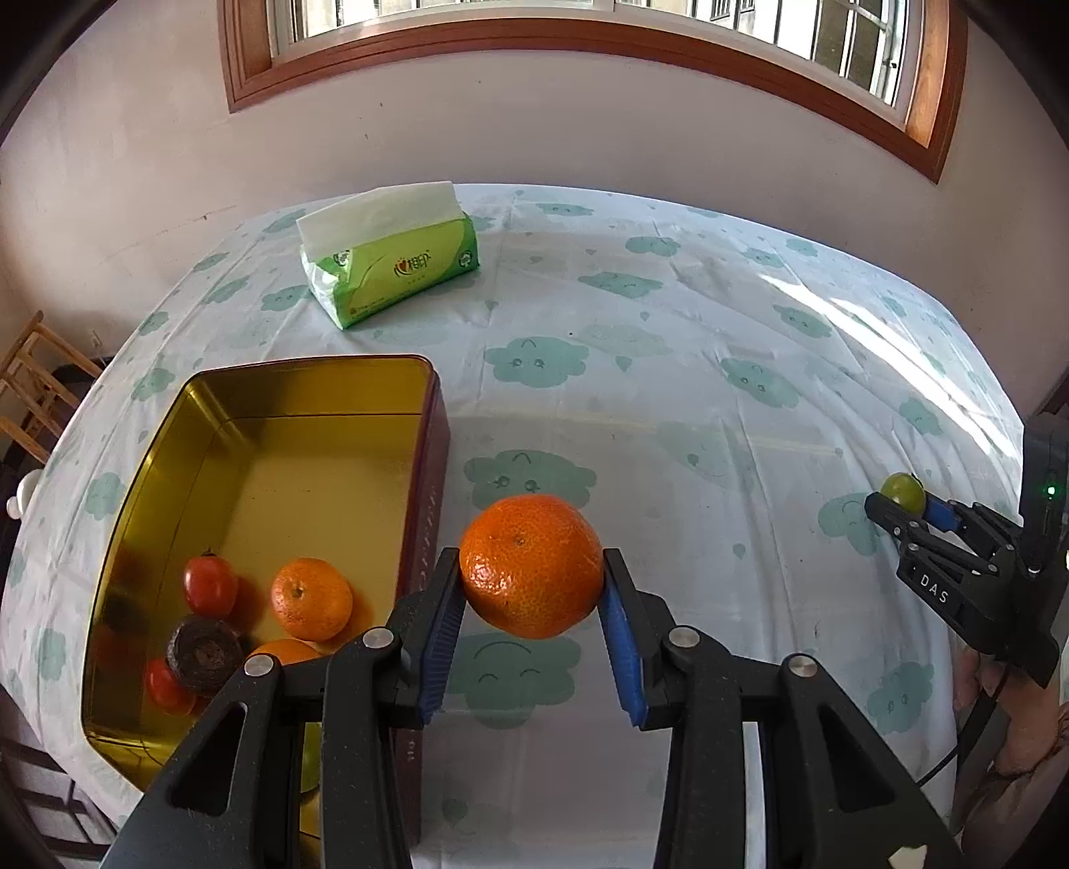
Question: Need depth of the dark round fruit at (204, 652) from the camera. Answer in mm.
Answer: 125

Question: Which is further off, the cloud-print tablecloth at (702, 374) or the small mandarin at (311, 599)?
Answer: cloud-print tablecloth

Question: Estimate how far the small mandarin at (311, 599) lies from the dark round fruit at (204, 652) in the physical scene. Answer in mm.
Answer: 66

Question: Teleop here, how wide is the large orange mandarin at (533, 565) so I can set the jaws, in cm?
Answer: 3.7

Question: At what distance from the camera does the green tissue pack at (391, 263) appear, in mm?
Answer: 275

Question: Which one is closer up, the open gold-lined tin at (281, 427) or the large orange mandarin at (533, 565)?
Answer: large orange mandarin

